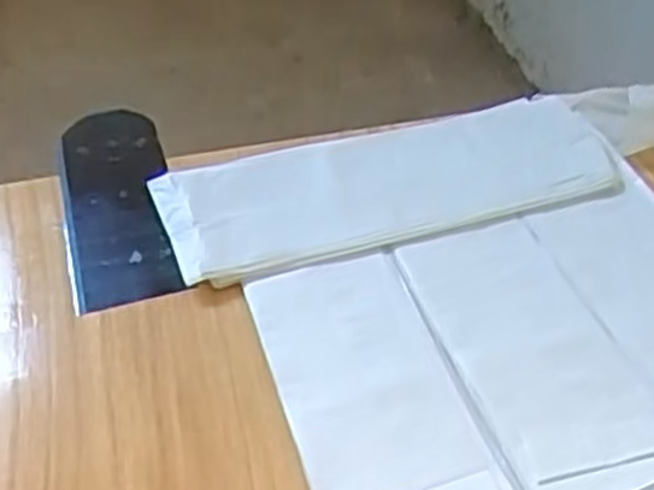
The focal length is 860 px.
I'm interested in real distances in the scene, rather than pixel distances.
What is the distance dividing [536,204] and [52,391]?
0.933 ft

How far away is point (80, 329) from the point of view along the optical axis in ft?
1.413

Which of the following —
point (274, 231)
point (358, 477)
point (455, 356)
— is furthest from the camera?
point (274, 231)

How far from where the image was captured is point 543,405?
398 mm

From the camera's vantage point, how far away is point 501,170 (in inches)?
20.30

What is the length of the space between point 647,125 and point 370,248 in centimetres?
21.8

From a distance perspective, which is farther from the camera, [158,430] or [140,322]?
[140,322]

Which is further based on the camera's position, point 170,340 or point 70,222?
point 70,222

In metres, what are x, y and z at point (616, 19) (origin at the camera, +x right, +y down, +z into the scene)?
(0.495, -0.385, 1.446)

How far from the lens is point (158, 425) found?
0.393 meters

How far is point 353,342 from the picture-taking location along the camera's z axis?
0.427 m

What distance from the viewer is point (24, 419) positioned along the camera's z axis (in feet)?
1.290

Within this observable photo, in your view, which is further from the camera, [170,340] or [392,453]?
[170,340]

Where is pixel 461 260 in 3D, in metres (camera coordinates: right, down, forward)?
(0.074, 0.009, 0.470)

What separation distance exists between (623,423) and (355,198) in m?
0.188

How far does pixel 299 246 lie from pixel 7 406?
16.3 cm

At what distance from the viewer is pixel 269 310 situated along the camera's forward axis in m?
0.441

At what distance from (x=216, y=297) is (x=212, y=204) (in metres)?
0.062

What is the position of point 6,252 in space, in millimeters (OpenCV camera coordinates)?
(-171, 4, 469)

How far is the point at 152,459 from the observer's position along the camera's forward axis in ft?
1.244

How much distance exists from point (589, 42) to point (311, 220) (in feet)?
3.791

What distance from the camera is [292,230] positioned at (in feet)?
1.534

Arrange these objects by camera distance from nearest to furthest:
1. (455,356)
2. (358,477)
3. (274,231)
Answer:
(358,477), (455,356), (274,231)
